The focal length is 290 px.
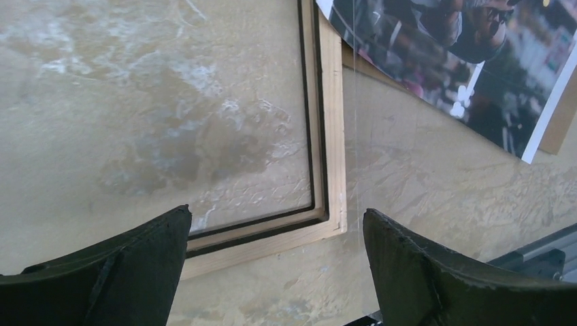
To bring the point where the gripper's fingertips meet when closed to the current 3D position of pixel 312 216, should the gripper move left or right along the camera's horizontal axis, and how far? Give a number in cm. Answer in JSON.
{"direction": "right", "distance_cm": 2.3}

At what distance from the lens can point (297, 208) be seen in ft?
0.75

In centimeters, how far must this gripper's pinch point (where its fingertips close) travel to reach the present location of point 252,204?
6.8

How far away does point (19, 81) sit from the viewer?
0.15m

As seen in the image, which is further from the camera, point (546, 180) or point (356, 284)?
point (546, 180)

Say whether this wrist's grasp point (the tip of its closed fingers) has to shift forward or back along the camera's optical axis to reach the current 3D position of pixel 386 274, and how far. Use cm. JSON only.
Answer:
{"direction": "back", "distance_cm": 3.7}

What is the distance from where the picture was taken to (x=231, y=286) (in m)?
0.22

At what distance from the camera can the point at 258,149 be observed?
20.4cm

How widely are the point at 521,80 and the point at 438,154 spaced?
0.366 ft

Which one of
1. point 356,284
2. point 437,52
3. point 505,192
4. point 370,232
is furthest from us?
point 505,192

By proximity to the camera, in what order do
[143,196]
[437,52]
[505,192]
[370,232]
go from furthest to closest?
[505,192] → [437,52] → [143,196] → [370,232]

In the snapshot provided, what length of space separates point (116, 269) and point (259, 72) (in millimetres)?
145

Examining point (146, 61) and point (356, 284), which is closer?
point (146, 61)

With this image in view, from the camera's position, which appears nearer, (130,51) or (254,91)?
(130,51)

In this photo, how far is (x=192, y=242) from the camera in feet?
0.67

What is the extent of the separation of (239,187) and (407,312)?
139 millimetres

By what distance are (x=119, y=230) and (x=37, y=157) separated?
0.06 metres

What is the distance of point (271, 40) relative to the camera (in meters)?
0.19

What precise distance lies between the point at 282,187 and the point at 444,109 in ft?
0.52

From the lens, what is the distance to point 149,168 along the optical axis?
0.18m

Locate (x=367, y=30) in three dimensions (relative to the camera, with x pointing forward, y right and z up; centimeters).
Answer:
(20.6, 5.2, 9.6)

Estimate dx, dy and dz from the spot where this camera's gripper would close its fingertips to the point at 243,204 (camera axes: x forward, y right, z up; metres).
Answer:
(0.062, -0.027, -0.004)

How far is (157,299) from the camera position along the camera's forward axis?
10.8 cm

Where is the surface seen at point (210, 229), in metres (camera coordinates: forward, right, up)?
(0.206, -0.058, -0.045)

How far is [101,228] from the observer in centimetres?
18.0

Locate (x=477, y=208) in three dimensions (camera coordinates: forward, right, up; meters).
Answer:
(0.306, 0.195, -0.046)

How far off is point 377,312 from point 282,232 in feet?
0.49
